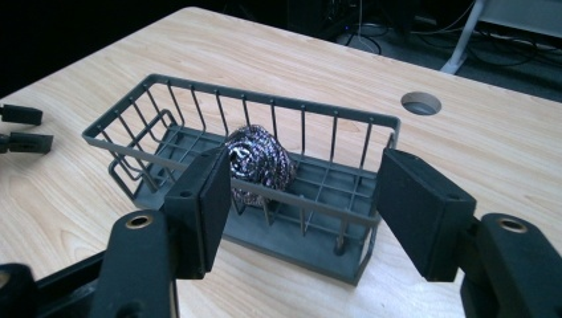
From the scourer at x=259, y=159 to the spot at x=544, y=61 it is 205.0 centimeters.
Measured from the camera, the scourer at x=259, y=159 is 20.1 centimeters away.
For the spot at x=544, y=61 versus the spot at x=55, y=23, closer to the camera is the spot at x=55, y=23.
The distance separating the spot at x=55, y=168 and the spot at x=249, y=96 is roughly 27.5 centimeters.
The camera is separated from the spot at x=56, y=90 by 46.2 centimeters.
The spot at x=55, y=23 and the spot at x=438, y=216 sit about 109.9 centimeters from each other.
